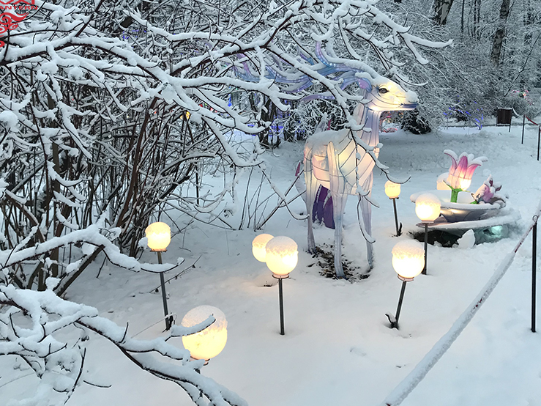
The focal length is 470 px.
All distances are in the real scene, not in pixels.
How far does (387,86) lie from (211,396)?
362cm

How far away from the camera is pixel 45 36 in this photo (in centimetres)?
216

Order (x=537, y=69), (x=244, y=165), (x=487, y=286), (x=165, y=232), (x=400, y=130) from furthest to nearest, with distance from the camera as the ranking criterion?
1. (x=537, y=69)
2. (x=400, y=130)
3. (x=165, y=232)
4. (x=487, y=286)
5. (x=244, y=165)

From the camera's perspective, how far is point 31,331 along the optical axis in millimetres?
1382

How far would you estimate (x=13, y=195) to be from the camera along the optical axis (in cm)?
227

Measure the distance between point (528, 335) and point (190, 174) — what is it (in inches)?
174

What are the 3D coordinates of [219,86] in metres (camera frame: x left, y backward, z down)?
(0.37, -3.43, -0.85)

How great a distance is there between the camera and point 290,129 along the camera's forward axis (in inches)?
424

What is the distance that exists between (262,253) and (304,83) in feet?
5.30

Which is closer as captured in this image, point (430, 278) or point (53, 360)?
point (53, 360)

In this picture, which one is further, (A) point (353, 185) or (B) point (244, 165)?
(A) point (353, 185)

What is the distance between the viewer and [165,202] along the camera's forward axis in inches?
192

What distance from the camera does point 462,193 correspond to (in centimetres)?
587

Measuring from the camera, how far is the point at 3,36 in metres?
1.86

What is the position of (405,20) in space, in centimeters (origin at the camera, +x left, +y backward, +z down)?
(-260, -881, -353)

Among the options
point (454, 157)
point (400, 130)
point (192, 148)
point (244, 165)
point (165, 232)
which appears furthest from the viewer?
point (400, 130)

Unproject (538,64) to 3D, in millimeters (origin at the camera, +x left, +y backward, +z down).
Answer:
(-21901, -36752, -11340)

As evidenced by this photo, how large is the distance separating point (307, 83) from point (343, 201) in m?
1.45

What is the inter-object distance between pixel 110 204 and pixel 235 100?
5.14 meters

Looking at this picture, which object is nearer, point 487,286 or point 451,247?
point 487,286

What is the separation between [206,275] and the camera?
4.96 meters

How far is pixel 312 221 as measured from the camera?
644 cm

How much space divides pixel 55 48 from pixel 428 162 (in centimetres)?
1002
